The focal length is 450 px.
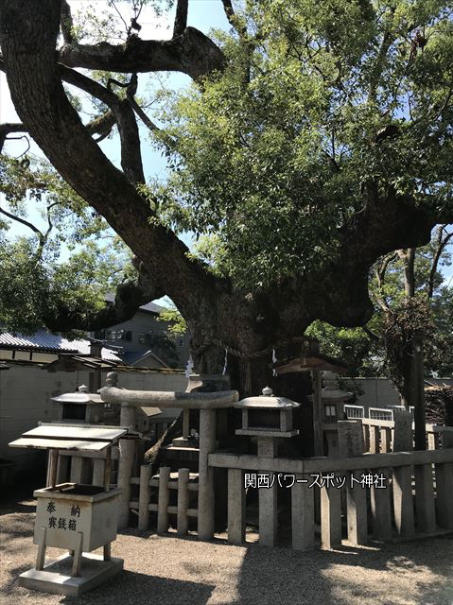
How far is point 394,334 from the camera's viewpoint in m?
9.76

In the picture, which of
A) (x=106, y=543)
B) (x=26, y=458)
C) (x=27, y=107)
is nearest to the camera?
(x=106, y=543)

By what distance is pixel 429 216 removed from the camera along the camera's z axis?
6.91 metres

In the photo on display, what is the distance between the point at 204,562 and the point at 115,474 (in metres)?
2.47

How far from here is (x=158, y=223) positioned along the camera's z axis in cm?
727

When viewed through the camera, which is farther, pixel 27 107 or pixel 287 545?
pixel 27 107

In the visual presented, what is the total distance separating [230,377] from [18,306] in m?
5.17

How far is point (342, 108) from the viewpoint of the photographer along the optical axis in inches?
295

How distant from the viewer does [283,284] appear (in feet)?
24.6

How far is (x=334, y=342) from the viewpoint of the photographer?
18.9 metres

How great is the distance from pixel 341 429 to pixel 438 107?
18.1 feet

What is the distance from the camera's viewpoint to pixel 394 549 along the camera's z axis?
5.26m

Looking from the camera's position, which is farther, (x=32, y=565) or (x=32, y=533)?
(x=32, y=533)

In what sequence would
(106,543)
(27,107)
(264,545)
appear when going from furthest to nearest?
1. (27,107)
2. (264,545)
3. (106,543)

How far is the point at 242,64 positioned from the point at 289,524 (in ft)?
25.2

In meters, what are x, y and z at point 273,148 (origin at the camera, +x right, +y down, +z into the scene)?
(0.66, -2.14, 6.23)

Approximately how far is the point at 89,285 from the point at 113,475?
20.5 ft

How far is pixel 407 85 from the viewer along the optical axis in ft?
24.9

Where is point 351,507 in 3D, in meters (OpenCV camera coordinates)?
(1.53, 2.51, 5.48)

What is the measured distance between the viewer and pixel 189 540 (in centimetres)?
548

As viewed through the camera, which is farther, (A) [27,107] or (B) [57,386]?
(B) [57,386]

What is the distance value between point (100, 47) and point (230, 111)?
5.08 metres

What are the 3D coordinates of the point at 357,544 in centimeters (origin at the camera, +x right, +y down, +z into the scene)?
(157, 292, 538)
